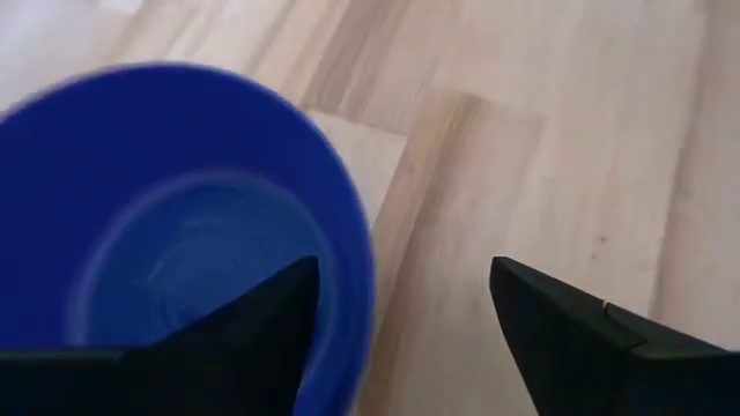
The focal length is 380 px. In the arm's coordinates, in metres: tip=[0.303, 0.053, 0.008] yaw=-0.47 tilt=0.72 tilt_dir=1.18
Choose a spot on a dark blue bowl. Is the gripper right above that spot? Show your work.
Dark blue bowl: at (152, 266)
Where the gripper would land: (406, 288)
Offset right in the image ≈ -0.089 m
Offset up in the image ≈ 0.007 m
Image right, in the arm's axes = (cos(yaw), sin(yaw)) = (cos(-0.47), sin(-0.47)) = (0.892, -0.453)
Image up, in the arm's axes = (-sin(yaw), cos(yaw)) = (0.453, 0.892)
Move = offset right · image right + offset up · image up = -0.089 · (0.892, -0.453) + 0.007 · (0.453, 0.892) = (-0.076, 0.047) m
Target = tip + move = (0.303, 0.053) + (-0.076, 0.047) = (0.227, 0.100) m
Length of the move = √((-0.076)² + 0.047²) = 0.089 m
Lined up (within 0.02 m)? 0.089 ≥ 0.02, so no
